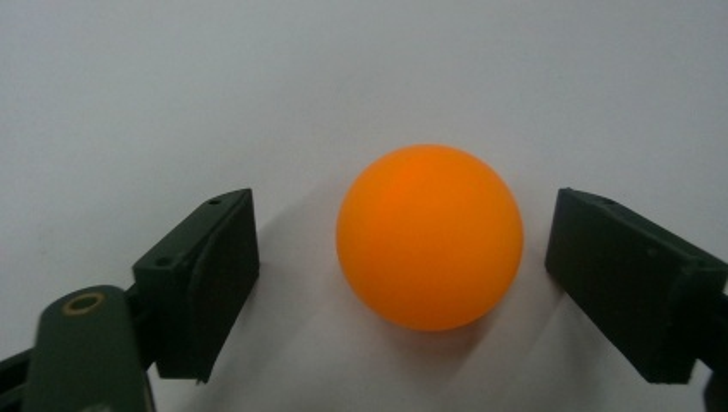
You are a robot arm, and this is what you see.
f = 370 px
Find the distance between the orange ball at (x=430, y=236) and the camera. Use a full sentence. In camera coordinates, the orange ball at (x=430, y=236) has a depth of 6.9 centimeters.
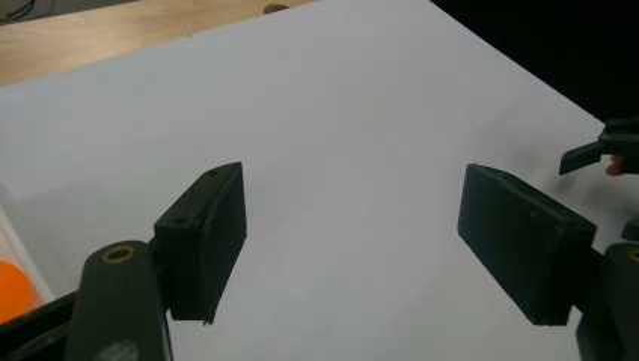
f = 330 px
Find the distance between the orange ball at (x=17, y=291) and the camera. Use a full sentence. In camera coordinates, the orange ball at (x=17, y=291) has a depth of 18.0 centimeters.
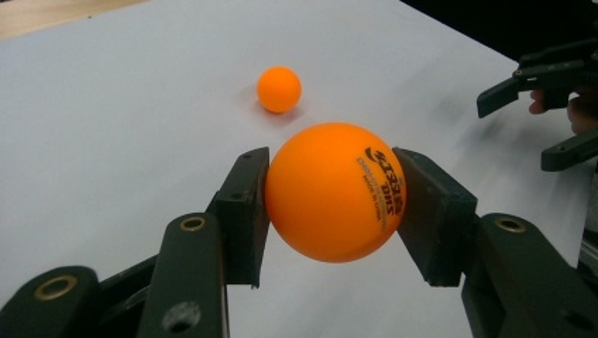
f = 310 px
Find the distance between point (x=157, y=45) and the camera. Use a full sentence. In camera coordinates, point (x=157, y=45) has a depth of 31.2 centimeters.
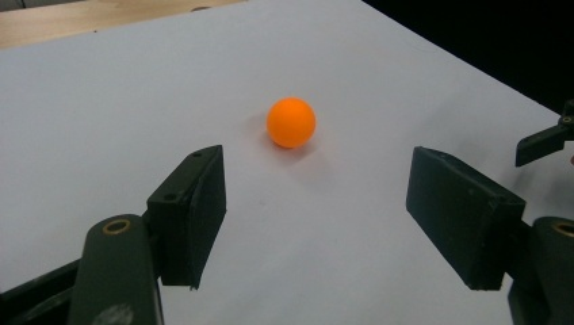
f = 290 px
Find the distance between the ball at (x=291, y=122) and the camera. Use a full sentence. In camera coordinates, the ball at (x=291, y=122) has a depth of 22.6 centimeters.
